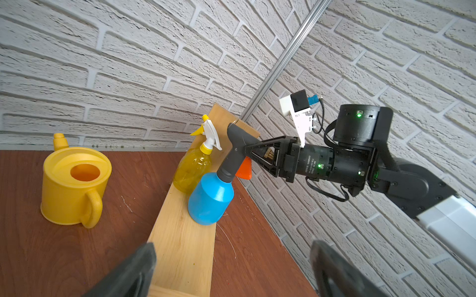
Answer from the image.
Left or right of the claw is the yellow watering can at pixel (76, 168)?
left
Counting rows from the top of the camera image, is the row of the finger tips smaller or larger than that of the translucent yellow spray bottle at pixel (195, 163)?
Larger
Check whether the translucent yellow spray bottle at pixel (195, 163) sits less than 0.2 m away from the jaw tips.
Nope
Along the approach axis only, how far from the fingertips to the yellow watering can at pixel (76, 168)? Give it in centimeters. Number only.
20.4
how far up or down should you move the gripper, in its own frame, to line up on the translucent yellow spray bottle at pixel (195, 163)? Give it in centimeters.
down: 13.2
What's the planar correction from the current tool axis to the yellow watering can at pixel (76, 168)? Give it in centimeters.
left: 29.4, down: 7.6
